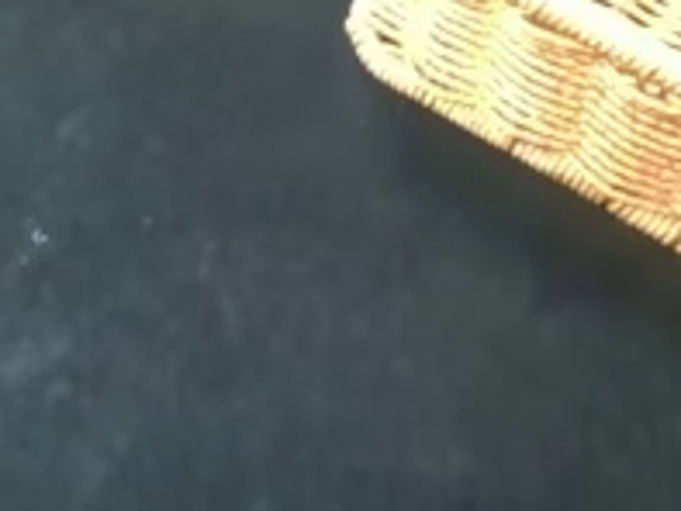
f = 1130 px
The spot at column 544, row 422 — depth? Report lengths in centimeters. I'd estimate 30.8 cm.
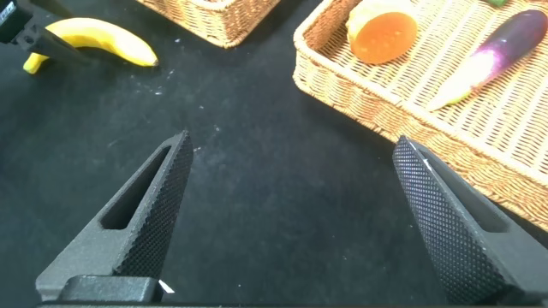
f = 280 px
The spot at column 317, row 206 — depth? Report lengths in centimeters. I'd estimate 29.7 cm.
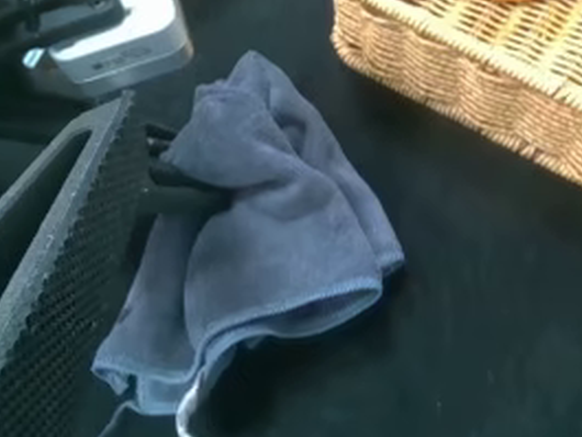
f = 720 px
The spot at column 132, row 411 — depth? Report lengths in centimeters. I'd estimate 33.1 cm.
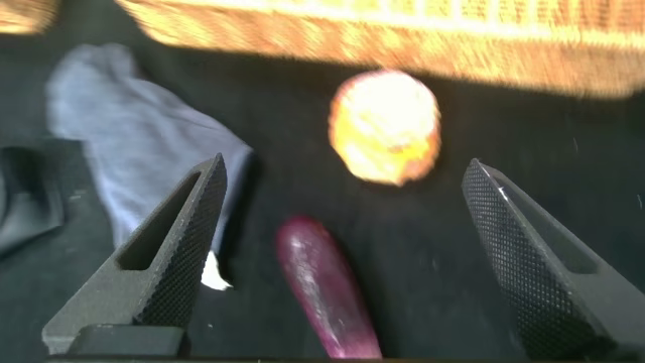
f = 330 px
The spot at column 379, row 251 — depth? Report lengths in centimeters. I'd estimate 24.7 cm.
